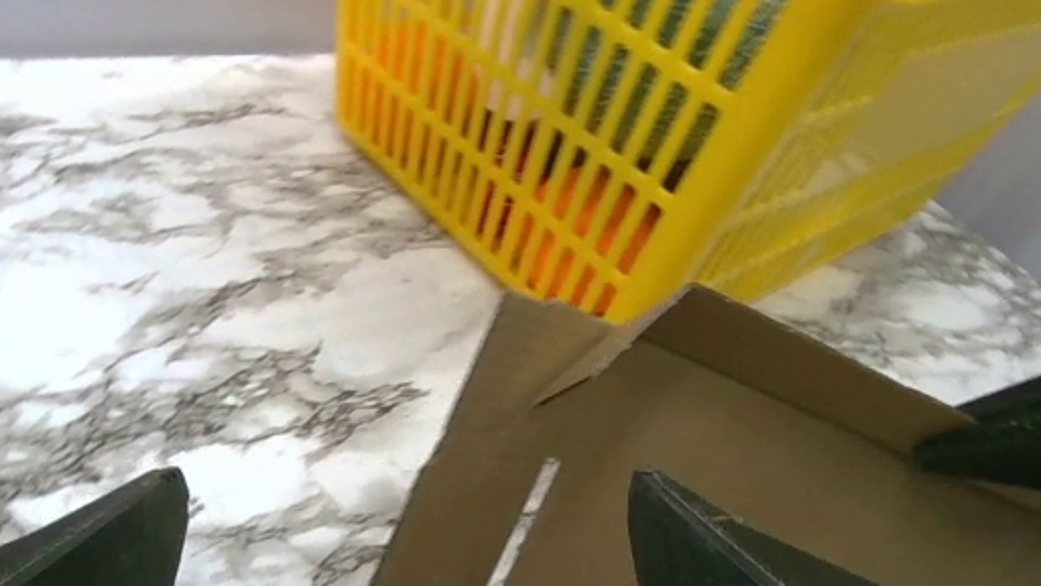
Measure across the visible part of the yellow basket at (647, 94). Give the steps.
Real size ≈ 43.8 cm
Opposite edges: (338, 106), (1017, 106)
Size in the image = 1017 − 338 = 679 px
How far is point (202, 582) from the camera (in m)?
0.29
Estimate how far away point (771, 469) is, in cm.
22.7
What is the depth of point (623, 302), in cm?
37.4
